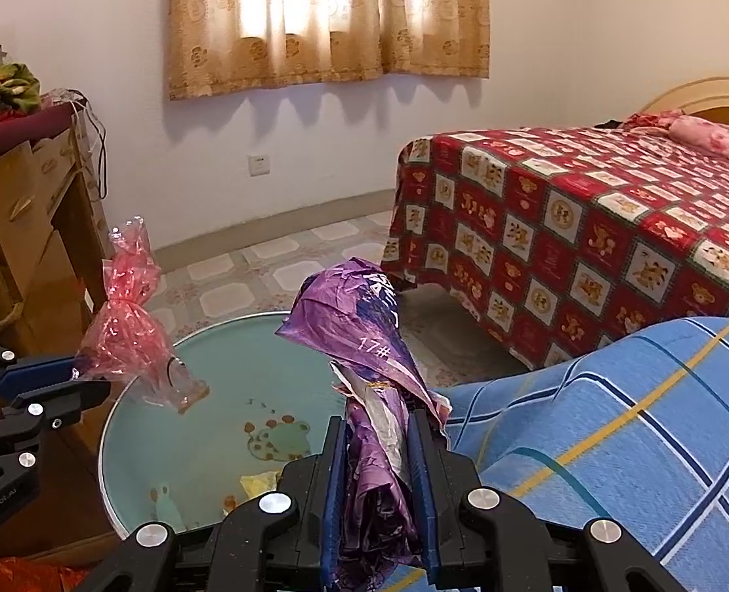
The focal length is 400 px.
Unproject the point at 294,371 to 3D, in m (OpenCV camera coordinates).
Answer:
(-0.062, 0.066, 0.349)

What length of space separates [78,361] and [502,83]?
2.425 metres

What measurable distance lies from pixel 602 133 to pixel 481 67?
84.7 centimetres

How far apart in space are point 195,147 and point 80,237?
613 mm

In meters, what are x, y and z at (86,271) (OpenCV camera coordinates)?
(-0.894, -0.095, 1.084)

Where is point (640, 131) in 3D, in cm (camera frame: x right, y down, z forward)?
(130.0, -81.3, 148.8)

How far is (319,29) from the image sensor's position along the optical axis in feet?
4.382

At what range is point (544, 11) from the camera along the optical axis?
1858mm

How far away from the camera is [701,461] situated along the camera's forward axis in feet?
0.553

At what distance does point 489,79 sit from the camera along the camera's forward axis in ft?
6.434

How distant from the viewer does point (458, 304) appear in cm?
132.0

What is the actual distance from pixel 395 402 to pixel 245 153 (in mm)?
1654

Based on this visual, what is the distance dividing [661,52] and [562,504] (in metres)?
2.809

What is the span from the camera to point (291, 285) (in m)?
1.479

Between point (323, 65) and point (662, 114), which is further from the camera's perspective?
point (662, 114)

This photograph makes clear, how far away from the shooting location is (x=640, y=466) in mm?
174

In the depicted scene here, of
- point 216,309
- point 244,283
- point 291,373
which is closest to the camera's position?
point 291,373

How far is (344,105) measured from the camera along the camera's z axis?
1.671m

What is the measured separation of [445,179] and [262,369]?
0.758 meters

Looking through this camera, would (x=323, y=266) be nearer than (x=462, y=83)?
Yes

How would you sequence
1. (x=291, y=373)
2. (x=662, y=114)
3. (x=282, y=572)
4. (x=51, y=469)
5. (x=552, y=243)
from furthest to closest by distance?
(x=662, y=114), (x=552, y=243), (x=51, y=469), (x=291, y=373), (x=282, y=572)

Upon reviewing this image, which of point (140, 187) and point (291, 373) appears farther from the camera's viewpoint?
point (140, 187)

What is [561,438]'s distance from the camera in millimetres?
200
